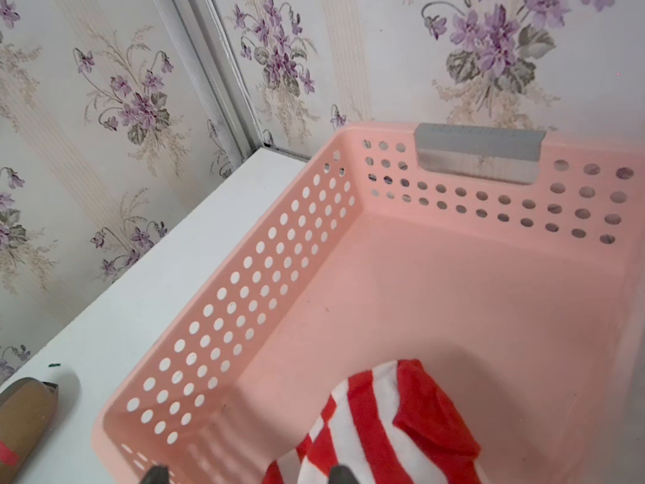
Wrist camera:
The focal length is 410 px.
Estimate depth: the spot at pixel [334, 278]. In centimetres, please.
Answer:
35.6
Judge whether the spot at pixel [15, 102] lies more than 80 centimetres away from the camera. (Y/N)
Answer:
N
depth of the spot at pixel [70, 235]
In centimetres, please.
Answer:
44.9
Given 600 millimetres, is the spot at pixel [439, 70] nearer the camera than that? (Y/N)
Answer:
Y
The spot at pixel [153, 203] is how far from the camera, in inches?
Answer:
20.4
